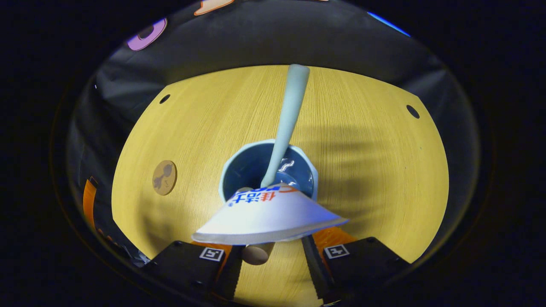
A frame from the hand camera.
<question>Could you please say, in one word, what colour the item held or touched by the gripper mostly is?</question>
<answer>White</answer>
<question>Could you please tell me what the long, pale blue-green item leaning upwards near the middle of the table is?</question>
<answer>A handle</answer>
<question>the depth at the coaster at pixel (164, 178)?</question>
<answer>I'd estimate 21.1 centimetres.</answer>
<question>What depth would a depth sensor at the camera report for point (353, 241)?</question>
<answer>It's roughly 6.5 centimetres from the lens.</answer>
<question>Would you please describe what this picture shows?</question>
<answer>A fisheye view shows a gripper at a light wooden table, with a white item bearing printed Chinese characters in front of a dark blue bowl-like container and a pale handle.</answer>
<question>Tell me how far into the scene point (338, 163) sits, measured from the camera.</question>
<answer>19.7 centimetres.</answer>
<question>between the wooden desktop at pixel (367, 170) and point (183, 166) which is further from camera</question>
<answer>It's point (183, 166).</answer>
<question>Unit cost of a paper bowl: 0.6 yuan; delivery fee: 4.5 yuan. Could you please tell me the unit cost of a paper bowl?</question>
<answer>0.6 yuan</answer>
